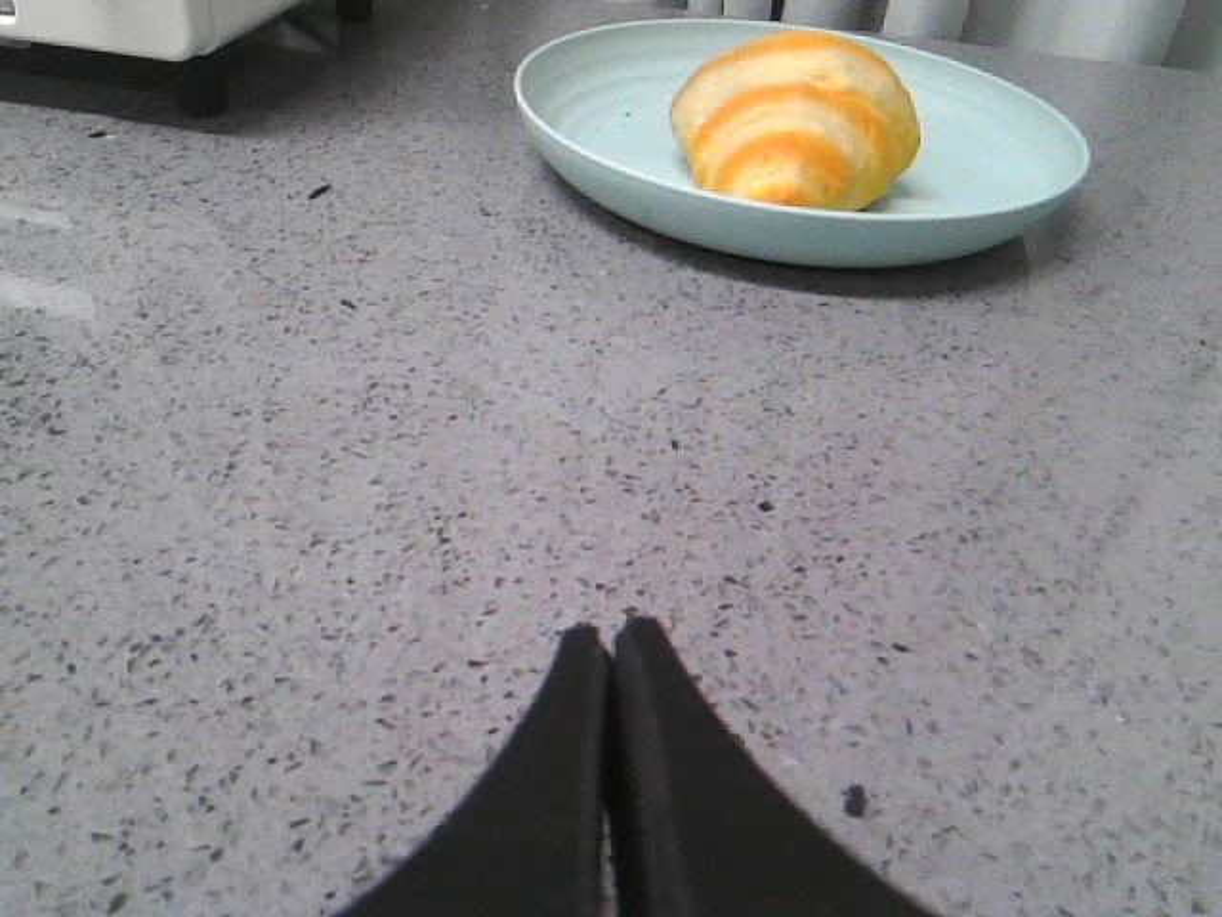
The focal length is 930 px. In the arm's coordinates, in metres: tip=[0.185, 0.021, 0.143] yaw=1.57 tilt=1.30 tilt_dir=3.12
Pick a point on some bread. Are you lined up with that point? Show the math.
Bread: pixel (797, 119)
Going straight down, the gripper lands at: (611, 861)
Error right in the image ≈ 0.061 m
Error up in the image ≈ 0.216 m
Image right, in the arm's axes = (cos(yaw), sin(yaw)) = (cos(1.57), sin(1.57)) = (0.001, 1.000)
Image up, in the arm's axes = (-sin(yaw), cos(yaw)) = (-1.000, 0.001)
Move = error right × image right + error up × image up = 0.061 × (0.001, 1.000) + 0.216 × (-1.000, 0.001) = (-0.216, 0.061) m
New position = tip + move = (0.185, 0.021) + (-0.216, 0.061) = (-0.031, 0.082) m
Distance to move = √((-0.216)² + 0.061²) = 0.224 m
Lined up (within 0.02 m)? 0.224 ≥ 0.02, so no
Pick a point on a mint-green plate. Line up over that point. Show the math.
Mint-green plate: pixel (613, 144)
Going straight down, the gripper lands at: (611, 861)
Error right in the image ≈ 0.007 m
Error up in the image ≈ 0.280 m
Image right, in the arm's axes = (cos(yaw), sin(yaw)) = (cos(1.57), sin(1.57)) = (0.001, 1.000)
Image up, in the arm's axes = (-sin(yaw), cos(yaw)) = (-1.000, 0.001)
Move = error right × image right + error up × image up = 0.007 × (0.001, 1.000) + 0.280 × (-1.000, 0.001) = (-0.280, 0.007) m
New position = tip + move = (0.185, 0.021) + (-0.280, 0.007) = (-0.095, 0.028) m
Distance to move = √((-0.280)² + 0.007²) = 0.280 m
Lined up to begin with (within 0.02 m)? 0.280 ≥ 0.02, so no
